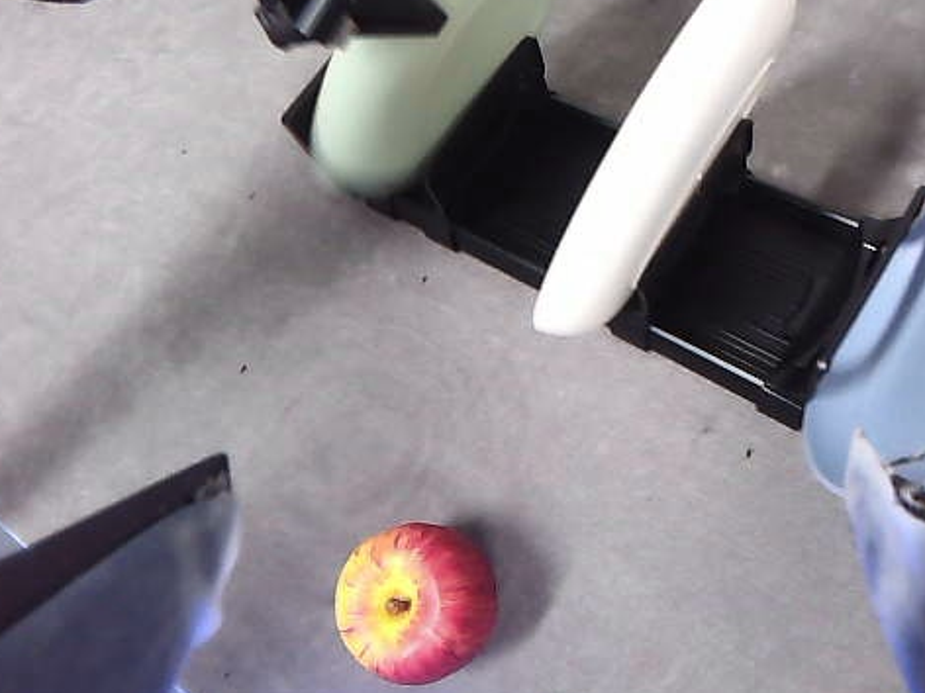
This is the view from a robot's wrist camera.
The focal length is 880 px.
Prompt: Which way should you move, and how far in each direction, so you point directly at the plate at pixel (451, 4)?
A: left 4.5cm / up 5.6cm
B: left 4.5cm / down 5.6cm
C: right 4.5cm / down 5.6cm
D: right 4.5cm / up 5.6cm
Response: A

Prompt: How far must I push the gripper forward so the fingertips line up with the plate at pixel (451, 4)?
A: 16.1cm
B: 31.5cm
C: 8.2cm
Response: B

